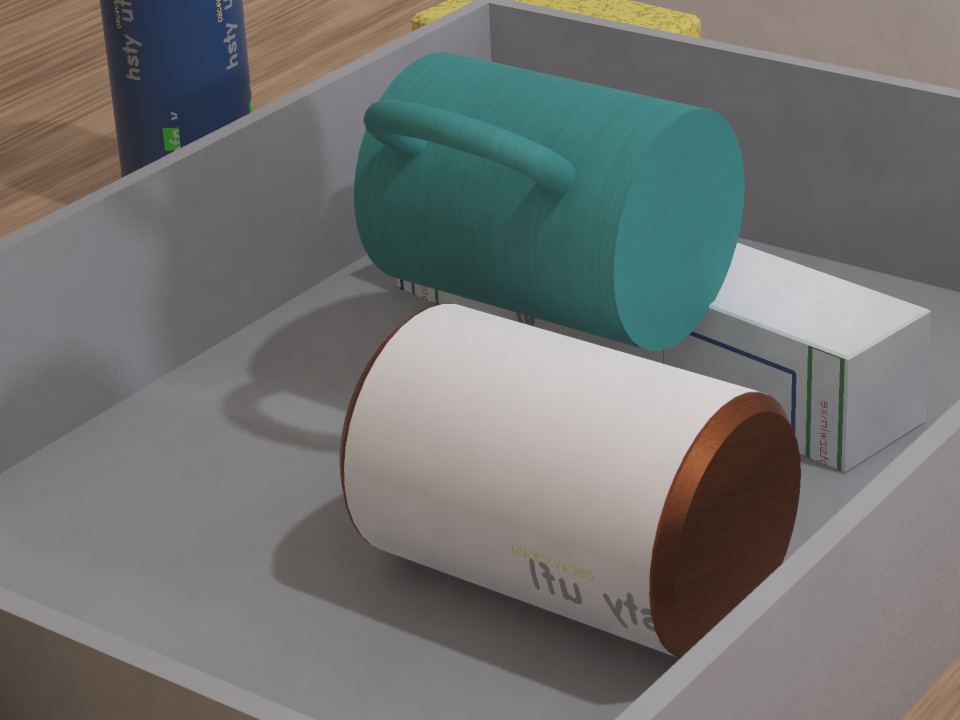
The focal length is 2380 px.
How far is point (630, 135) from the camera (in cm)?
69.6
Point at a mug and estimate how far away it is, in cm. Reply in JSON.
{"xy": [551, 197], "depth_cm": 69.9}
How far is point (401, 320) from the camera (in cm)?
83.3
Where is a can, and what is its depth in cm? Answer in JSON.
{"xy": [569, 474], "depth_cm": 62.0}
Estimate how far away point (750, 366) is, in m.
0.740
